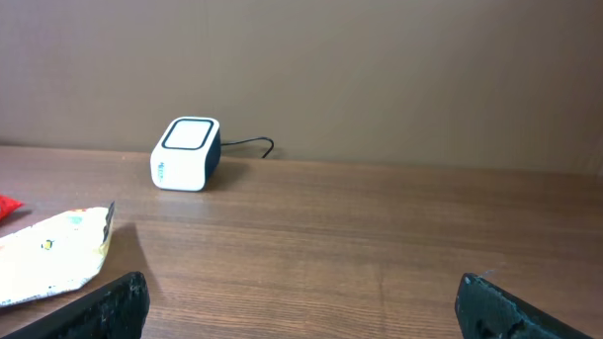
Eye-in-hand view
1. The point at <268, 272> vs the point at <261, 42>: is the first one nearer the camera?
A. Yes B. No
A
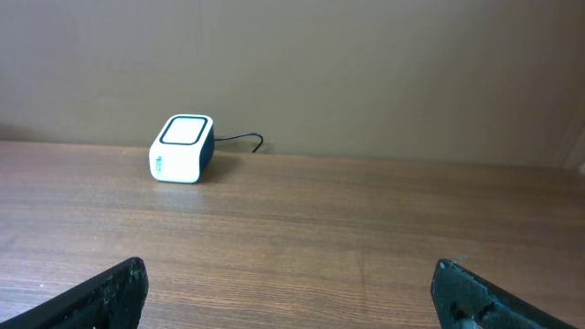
2. The point at <71, 262> vs the point at <281, 26>: is the first one nearer the camera?
A. No B. Yes
B
